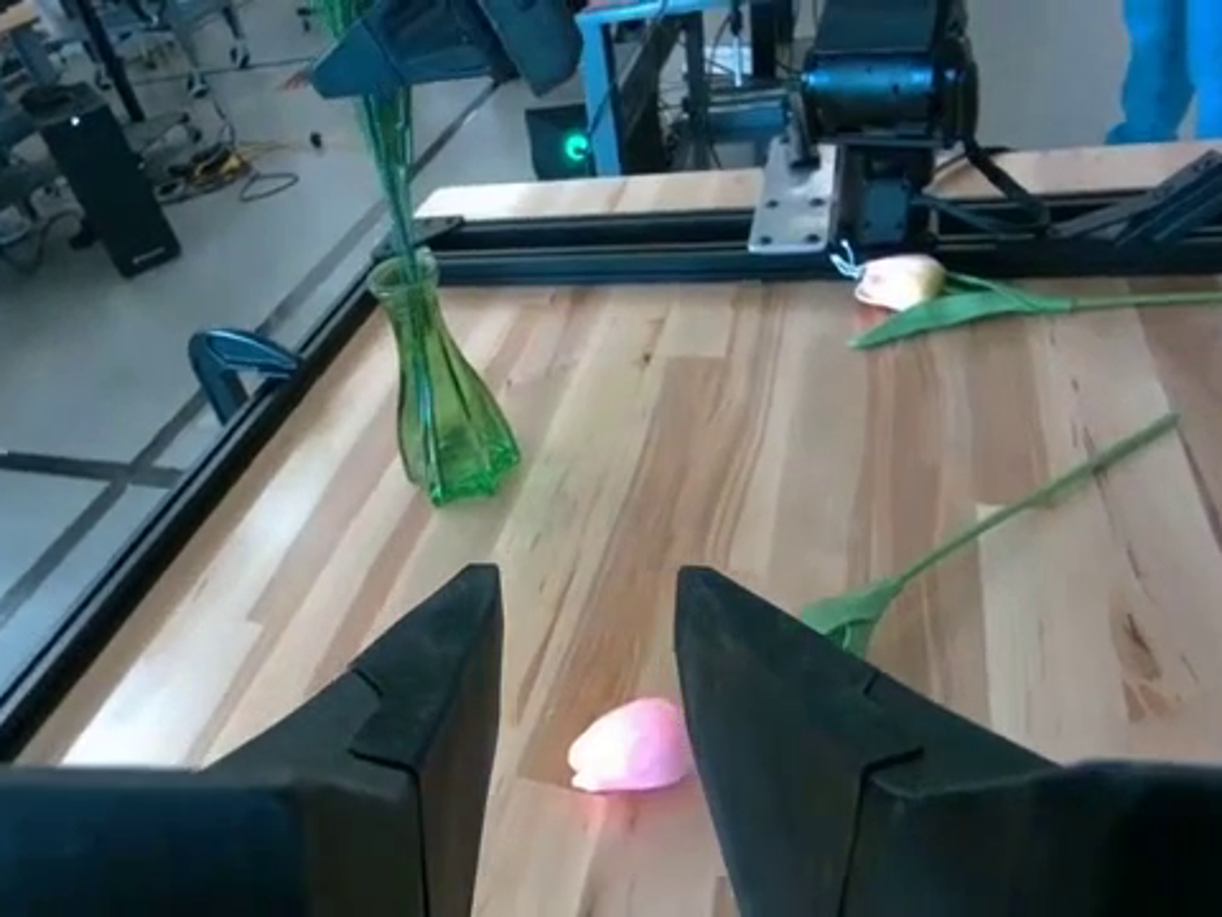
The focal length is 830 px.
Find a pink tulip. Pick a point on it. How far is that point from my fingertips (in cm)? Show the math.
Where the fingertips would meet: pixel (599, 611), depth ≈ 11.0 cm
Pink tulip: pixel (630, 747), depth ≈ 30.0 cm
Ahead = object depth − fingertip depth = 30.0 − 11.0 = 19.0 cm
Right of the fingertips ≈ 2.9 cm
Down from the fingertips ≈ 8.3 cm
Total distance = √(ahead² + right² + down²) = √(19.0² + 2.9² + 8.3²) = 20.9 cm
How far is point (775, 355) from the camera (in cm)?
50.8
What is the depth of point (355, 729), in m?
0.064
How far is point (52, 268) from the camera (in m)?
3.473
